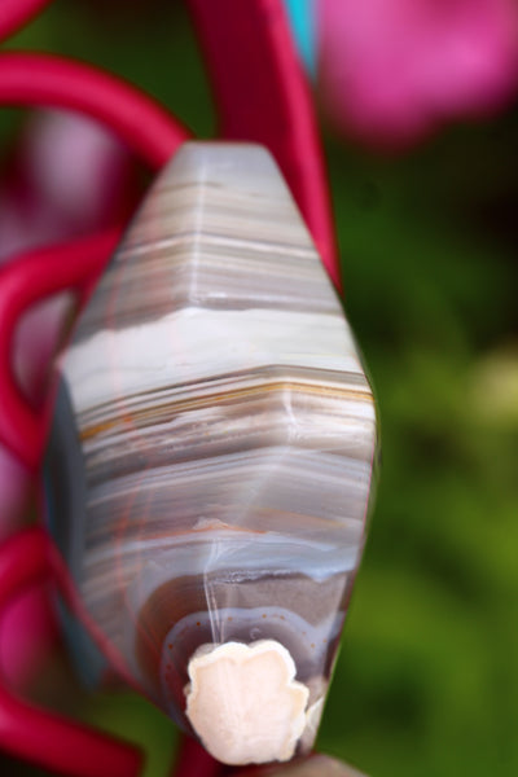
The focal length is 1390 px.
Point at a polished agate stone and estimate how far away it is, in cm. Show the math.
Location: (215, 459)
Opposite edges: (205, 143), (231, 759)
Size in the image = sqrt((231 - 205)**2 + (759 - 143)**2) = 617 px
Real size ~ 4.6 cm
Distance = focal length * real size / size in the image = 1390 * 4.6 / 617 = 10.4 cm
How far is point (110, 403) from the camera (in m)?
0.105
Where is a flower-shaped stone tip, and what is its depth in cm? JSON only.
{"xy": [246, 701], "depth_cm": 10.3}
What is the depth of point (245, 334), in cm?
10.3
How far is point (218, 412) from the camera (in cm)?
10.1
